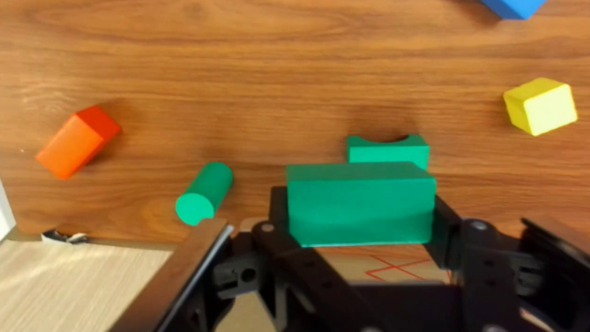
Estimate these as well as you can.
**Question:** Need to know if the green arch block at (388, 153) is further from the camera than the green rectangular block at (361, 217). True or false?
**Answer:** true

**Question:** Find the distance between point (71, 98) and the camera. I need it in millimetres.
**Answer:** 309 mm

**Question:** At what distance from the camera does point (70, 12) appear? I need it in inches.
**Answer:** 11.0 in

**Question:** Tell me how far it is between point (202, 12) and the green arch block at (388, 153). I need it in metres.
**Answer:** 0.182 m

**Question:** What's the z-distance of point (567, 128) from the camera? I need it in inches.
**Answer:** 11.1 in

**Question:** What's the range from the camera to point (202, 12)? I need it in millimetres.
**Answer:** 269 mm

